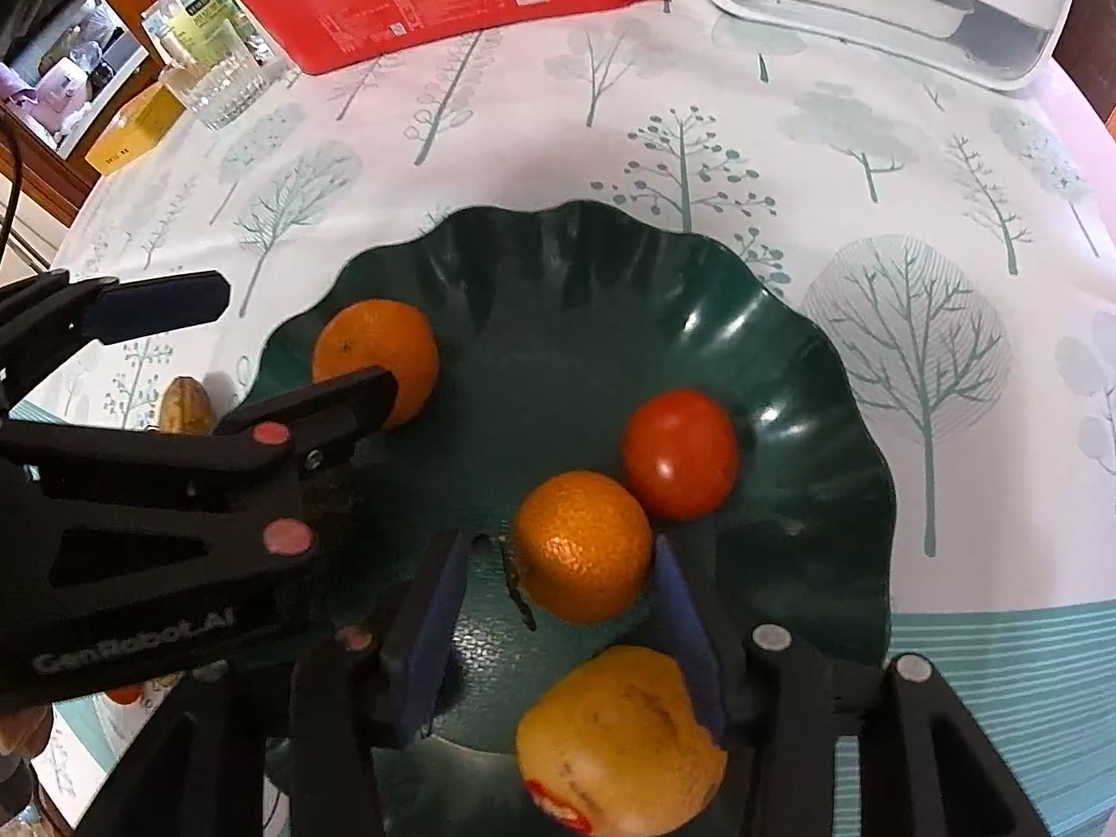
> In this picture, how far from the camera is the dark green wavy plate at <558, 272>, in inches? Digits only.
6.8
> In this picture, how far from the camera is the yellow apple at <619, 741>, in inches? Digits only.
3.4
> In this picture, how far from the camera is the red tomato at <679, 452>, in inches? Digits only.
5.2
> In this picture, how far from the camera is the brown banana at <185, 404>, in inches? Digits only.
7.3
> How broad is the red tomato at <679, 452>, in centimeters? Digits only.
3.2
